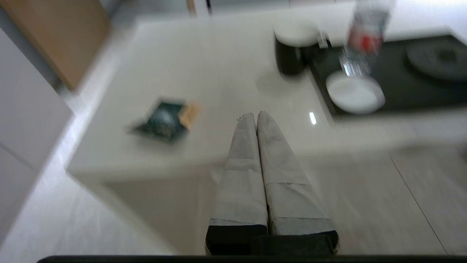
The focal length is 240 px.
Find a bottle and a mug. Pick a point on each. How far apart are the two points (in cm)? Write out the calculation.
Bottle: at (360, 50), depth ~ 47.9 cm
Mug: at (302, 41), depth ~ 48.0 cm
Offset in the image plane ~ 11.9 cm
Depth offset = 48.0 - 47.9 = 0.1 cm
Distance = sqrt(offset in the image plane**2 + depth offset**2) = sqrt(11.9**2 + 0.1**2) = 11.9 cm
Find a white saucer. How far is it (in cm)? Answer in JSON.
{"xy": [355, 92], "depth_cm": 48.0}
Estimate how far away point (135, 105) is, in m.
0.518
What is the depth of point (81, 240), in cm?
119.5
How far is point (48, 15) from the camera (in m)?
1.790
